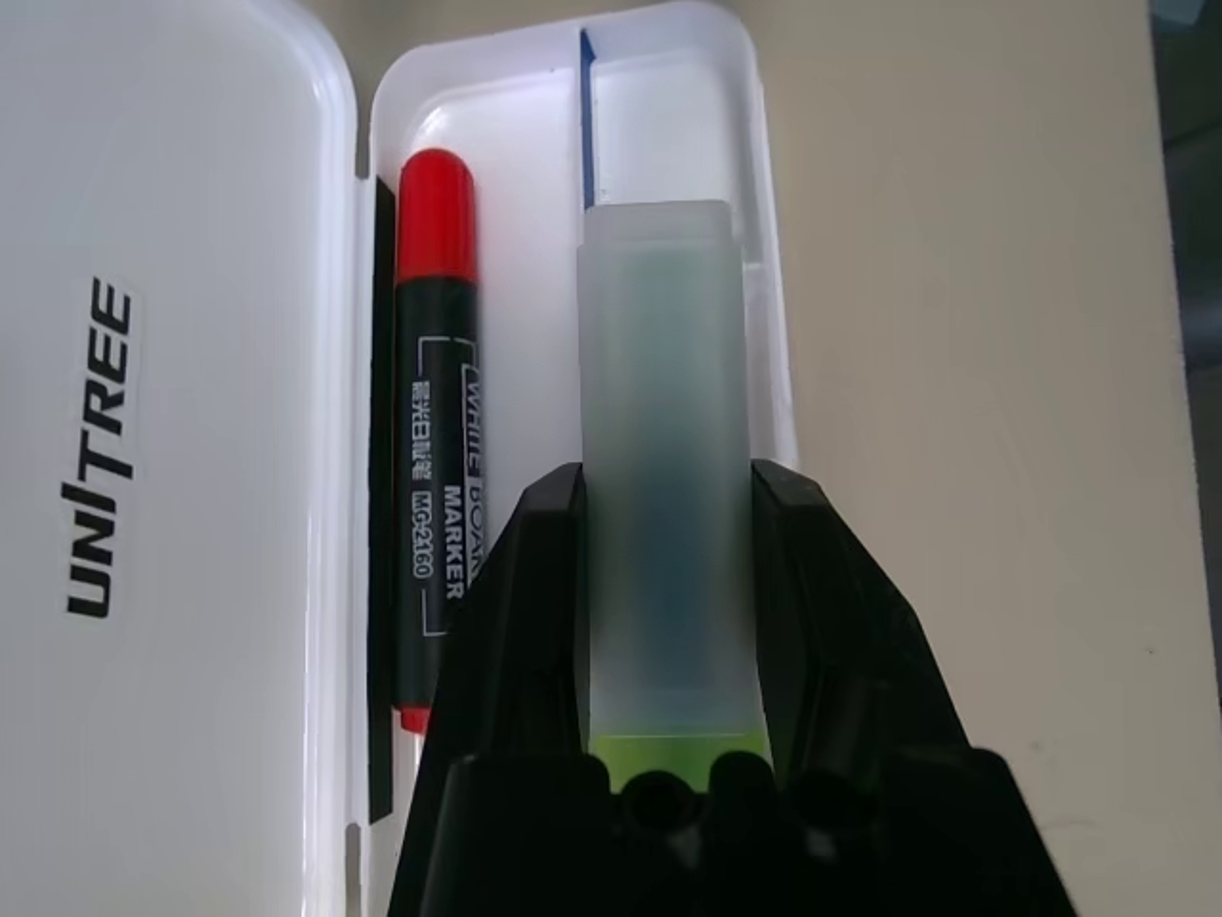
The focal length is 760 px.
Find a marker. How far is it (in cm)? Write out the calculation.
Position in the image: (440, 440)
Opposite edges: (396, 441), (480, 441)
Size in the image = 480 − 396 = 84 px
Real size ≈ 1.7 cm
Distance from the camera = focal length × real size / size in the image = 760 × 1.7 / 84 = 15.4 cm
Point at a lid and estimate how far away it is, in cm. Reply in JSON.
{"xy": [180, 186], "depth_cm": 13.6}
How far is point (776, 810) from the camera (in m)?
0.060
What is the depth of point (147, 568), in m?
0.124
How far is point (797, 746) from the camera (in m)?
0.083
